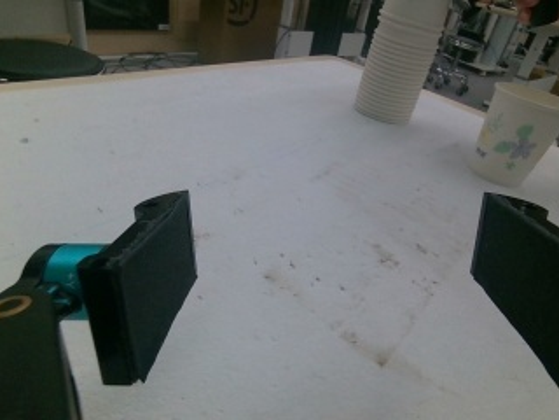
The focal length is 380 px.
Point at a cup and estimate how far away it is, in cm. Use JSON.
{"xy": [530, 114], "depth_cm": 32.0}
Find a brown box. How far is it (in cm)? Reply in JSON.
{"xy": [240, 21], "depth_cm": 241.8}
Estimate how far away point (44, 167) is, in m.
0.244
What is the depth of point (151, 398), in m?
0.140
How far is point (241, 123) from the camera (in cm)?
36.0
